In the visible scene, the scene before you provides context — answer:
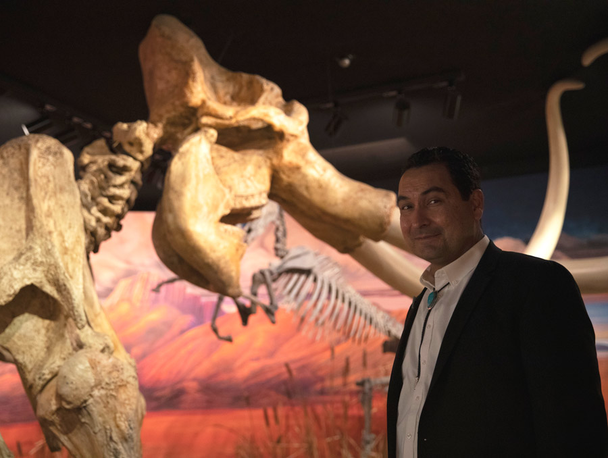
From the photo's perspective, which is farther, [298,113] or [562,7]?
[562,7]

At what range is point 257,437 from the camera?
5199mm

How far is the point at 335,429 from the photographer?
4789 mm

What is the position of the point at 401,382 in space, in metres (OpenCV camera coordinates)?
(0.19, 0.30, 1.11)

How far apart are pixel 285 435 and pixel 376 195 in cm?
322

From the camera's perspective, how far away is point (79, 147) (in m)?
4.08

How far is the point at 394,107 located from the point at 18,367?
2569mm

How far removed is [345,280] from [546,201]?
2.06 m

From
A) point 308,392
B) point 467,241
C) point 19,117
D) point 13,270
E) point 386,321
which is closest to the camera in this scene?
point 467,241

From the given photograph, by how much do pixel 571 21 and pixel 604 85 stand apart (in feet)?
2.61

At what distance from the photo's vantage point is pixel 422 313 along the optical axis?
1151 mm

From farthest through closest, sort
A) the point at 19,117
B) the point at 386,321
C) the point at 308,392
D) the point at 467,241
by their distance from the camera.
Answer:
the point at 308,392 > the point at 386,321 > the point at 19,117 > the point at 467,241

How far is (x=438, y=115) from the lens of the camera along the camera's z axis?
12.3 ft

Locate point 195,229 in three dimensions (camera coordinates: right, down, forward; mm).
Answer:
(-356, 1, 1854)

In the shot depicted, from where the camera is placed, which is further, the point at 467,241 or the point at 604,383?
the point at 604,383

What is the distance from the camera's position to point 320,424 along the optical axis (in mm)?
5059

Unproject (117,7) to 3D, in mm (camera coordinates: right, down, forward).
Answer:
(-819, -970, 2473)

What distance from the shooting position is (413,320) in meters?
1.19

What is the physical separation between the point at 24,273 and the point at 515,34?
2.53 meters

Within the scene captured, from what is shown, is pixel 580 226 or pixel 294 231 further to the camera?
pixel 294 231

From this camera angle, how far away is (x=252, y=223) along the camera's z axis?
13.5ft

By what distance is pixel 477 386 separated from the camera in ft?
2.97

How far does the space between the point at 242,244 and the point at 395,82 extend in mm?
1731
